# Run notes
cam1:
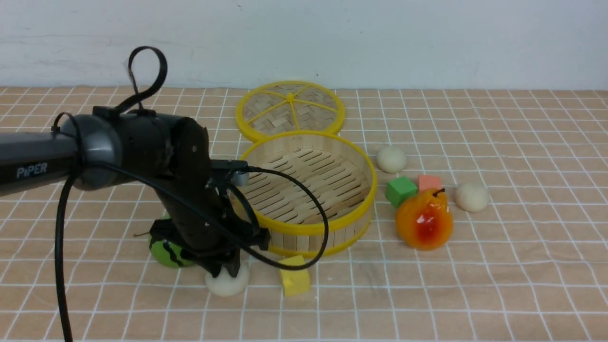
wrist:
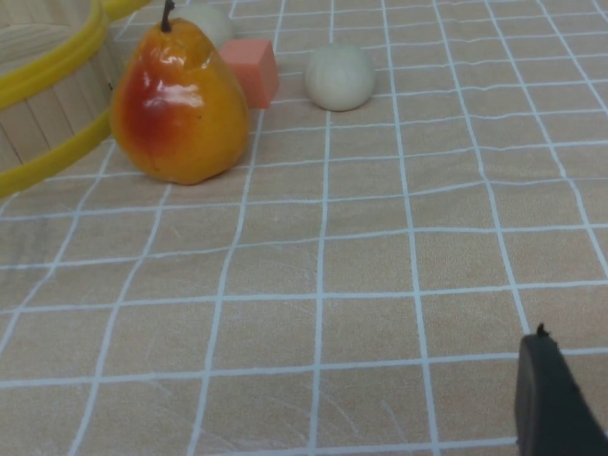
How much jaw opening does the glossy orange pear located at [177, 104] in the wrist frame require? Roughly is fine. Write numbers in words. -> Eight centimetres.
